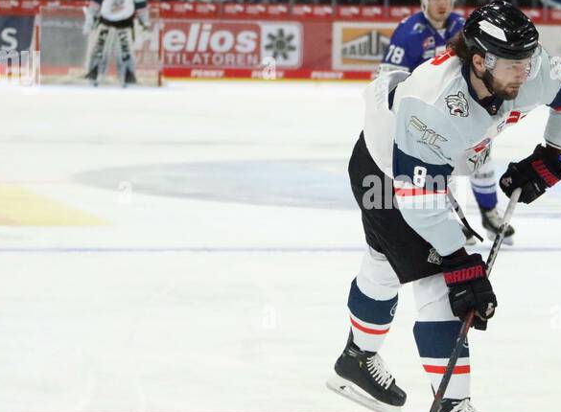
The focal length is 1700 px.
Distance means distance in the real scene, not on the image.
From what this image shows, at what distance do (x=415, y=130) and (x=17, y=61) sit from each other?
21486 millimetres

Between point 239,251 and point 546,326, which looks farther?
point 239,251

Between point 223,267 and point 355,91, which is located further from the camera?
point 355,91

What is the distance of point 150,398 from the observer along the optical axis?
5775 millimetres

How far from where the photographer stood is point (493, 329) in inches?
280

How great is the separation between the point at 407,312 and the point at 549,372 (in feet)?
4.62

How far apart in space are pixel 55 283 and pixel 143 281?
415 mm

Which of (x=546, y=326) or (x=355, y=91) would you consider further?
(x=355, y=91)

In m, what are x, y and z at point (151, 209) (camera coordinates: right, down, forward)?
(-0.82, 0.02, 11.01)

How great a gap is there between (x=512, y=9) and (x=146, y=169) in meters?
8.87

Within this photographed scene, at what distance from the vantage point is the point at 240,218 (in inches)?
417

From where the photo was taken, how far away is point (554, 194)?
481 inches

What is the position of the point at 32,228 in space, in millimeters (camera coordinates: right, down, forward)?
(-1445, 133, 10050)

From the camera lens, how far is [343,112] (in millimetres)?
20153

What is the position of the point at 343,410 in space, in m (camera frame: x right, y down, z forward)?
(0.21, 0.68, 5.65)

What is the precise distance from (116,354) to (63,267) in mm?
2203

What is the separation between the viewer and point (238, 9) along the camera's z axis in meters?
26.3

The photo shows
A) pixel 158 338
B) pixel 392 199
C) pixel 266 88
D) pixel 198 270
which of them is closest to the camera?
pixel 392 199

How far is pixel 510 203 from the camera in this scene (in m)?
5.41

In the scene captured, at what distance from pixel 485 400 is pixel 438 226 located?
1.17 metres

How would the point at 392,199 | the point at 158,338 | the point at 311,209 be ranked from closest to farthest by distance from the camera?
the point at 392,199 → the point at 158,338 → the point at 311,209

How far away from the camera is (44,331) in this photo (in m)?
6.96

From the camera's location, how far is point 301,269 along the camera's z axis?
342 inches
